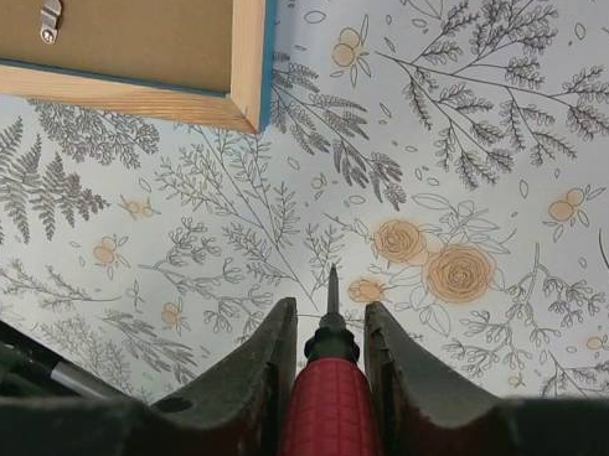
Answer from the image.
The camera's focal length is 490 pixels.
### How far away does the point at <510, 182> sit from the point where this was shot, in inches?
Roughly 10 in.

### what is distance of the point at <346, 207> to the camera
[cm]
Around 27 cm.

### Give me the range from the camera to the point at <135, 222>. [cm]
I'd estimate 30 cm.

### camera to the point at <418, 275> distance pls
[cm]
That's 28 cm.

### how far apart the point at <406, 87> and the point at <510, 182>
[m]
Around 0.07 m, point to point.

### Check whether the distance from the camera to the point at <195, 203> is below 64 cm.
Yes

